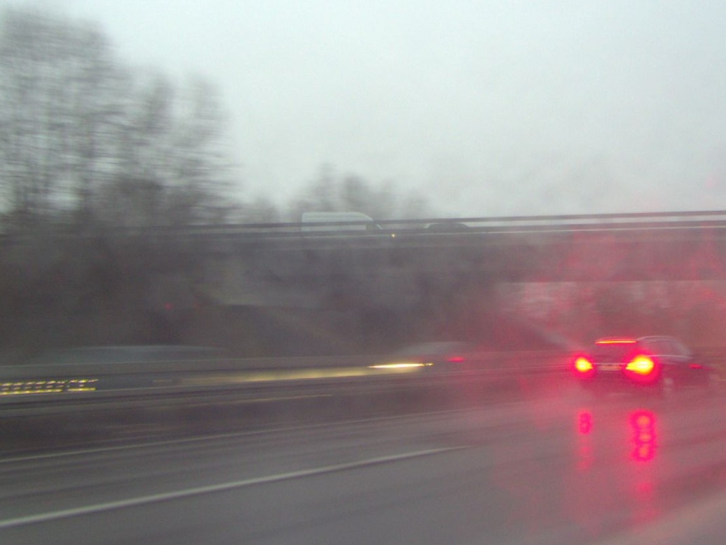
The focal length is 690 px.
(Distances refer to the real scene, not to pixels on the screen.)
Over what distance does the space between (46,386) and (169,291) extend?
21960mm

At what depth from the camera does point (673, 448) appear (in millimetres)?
8265

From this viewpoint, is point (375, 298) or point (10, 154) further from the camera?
point (375, 298)

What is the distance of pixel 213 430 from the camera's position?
37.1 feet

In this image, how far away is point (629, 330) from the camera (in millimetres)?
15038

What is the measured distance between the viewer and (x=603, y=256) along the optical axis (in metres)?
39.1

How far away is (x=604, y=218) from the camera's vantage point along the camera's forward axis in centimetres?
3867

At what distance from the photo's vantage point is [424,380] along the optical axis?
622 inches

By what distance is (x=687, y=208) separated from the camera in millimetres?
38002

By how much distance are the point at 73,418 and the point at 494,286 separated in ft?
164

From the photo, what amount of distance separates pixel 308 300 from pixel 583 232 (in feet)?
55.0

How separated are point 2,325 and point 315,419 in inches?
851

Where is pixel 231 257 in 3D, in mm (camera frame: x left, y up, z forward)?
(7687, 837, 39913)

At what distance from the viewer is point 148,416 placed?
11517mm

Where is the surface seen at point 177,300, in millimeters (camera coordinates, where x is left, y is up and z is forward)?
(8492, -1256, 30994)

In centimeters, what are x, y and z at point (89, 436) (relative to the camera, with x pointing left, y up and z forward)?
(410, -235, 1000)

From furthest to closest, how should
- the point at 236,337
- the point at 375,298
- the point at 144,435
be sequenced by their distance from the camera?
the point at 375,298
the point at 236,337
the point at 144,435

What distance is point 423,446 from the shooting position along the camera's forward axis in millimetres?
8970

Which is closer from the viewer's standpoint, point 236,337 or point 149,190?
point 149,190

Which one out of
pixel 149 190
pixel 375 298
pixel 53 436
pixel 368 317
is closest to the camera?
pixel 53 436

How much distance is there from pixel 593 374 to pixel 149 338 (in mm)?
22210

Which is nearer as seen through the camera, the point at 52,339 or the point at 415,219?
the point at 52,339

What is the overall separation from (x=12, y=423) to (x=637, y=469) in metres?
8.50
